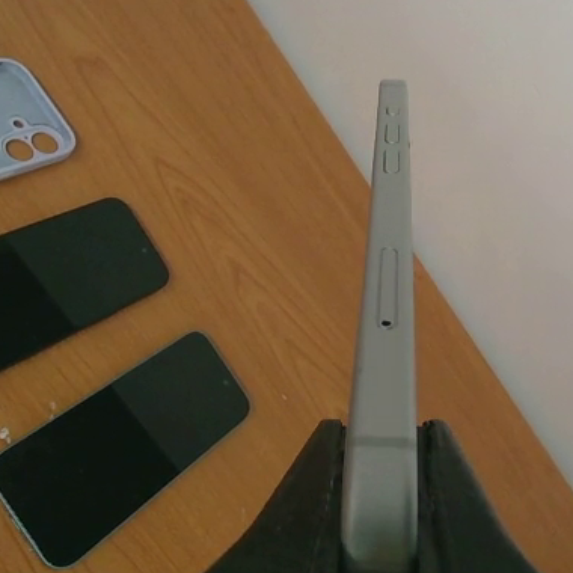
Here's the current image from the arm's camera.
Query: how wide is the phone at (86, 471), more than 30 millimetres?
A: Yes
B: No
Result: A
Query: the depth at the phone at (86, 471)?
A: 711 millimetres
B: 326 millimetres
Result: B
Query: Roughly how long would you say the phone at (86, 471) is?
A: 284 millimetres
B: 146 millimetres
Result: B
